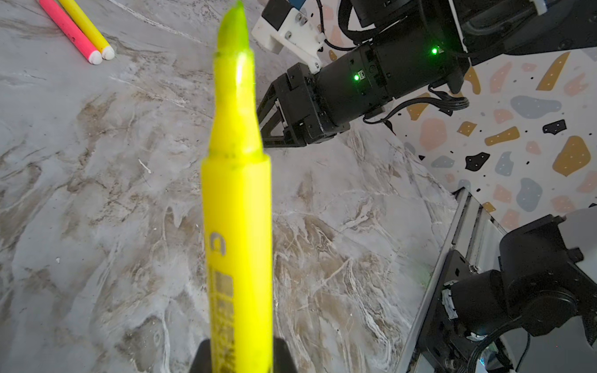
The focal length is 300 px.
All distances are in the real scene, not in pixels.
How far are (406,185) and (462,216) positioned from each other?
0.456 feet

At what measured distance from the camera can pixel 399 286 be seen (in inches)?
15.83

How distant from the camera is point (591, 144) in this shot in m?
0.58

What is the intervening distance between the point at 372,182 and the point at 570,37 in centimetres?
29.3

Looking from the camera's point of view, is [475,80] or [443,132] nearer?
[475,80]

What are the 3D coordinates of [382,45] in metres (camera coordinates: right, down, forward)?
(0.068, -0.110, 0.267)

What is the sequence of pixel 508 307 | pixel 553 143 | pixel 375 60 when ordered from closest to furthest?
pixel 375 60 → pixel 508 307 → pixel 553 143

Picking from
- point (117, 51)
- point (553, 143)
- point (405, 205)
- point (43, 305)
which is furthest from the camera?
point (553, 143)

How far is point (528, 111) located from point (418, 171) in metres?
0.20

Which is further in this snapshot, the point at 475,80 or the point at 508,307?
the point at 475,80

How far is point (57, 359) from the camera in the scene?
0.554 feet

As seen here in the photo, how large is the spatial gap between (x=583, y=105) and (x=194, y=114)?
0.61m

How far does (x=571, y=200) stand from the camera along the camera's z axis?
617 mm

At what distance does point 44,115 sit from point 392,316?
0.41 m

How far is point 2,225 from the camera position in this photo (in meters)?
0.18

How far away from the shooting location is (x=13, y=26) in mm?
268

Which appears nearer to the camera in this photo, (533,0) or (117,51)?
(533,0)

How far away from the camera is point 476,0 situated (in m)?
0.23

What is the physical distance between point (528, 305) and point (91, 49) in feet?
1.71

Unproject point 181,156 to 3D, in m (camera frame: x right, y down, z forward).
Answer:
(-0.129, -0.030, 0.309)

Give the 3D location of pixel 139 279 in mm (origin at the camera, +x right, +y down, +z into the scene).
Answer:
(-129, 70, 223)

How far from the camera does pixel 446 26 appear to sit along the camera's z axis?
249 millimetres

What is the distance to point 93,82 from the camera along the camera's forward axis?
292mm
